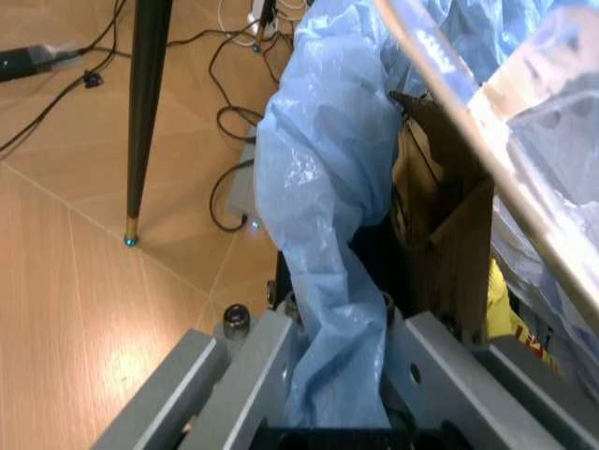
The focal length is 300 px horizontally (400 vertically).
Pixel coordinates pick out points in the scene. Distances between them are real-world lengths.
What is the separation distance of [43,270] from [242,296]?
45.6 cm

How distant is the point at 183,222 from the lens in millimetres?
841

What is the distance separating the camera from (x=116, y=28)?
101.3 cm

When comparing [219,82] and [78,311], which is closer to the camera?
[78,311]

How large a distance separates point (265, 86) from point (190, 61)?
0.273 metres

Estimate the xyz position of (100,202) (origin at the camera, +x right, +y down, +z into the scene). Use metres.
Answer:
(-0.511, -0.044, 0.781)

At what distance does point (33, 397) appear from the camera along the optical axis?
60.0 cm

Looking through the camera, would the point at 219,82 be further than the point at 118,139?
Yes

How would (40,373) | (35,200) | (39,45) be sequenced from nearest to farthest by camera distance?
(40,373) < (35,200) < (39,45)

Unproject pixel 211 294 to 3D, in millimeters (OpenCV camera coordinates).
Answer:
(-227, 136, 794)

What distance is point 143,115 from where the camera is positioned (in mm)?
508

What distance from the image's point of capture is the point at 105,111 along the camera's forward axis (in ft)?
2.903

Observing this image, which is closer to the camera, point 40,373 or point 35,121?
point 40,373

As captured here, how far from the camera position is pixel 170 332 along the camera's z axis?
728 millimetres

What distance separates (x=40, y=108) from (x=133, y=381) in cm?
62.1

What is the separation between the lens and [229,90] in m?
1.083

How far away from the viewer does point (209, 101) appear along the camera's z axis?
1.031 meters

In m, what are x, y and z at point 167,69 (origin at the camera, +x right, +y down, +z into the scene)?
(-0.442, -0.395, 1.022)

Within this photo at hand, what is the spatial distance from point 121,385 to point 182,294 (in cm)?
19.5

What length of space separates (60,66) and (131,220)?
0.501 metres

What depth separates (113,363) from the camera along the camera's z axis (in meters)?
0.665

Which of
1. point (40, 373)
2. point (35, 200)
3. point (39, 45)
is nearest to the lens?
point (40, 373)

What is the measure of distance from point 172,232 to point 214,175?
18.9 cm
